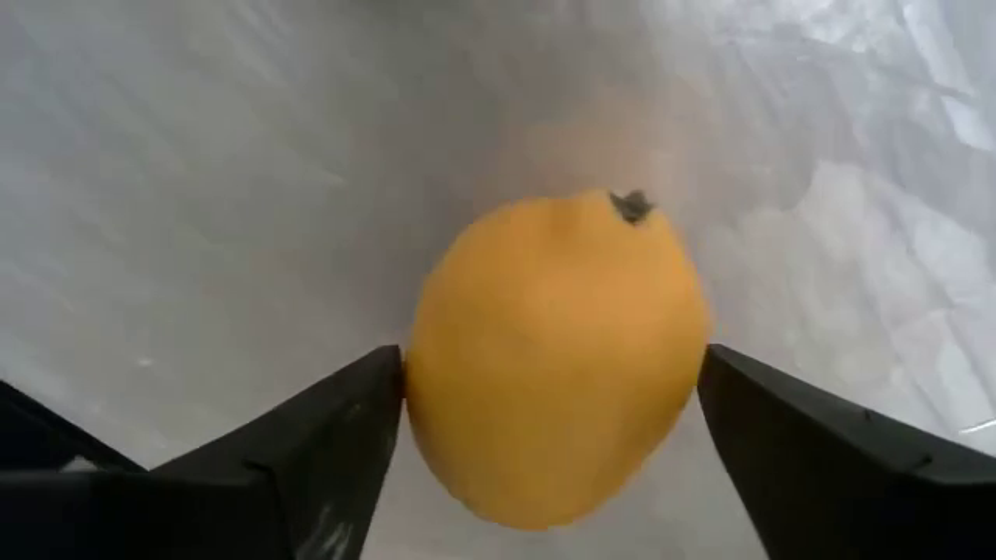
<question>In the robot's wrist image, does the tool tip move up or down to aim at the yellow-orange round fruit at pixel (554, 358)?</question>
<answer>up</answer>
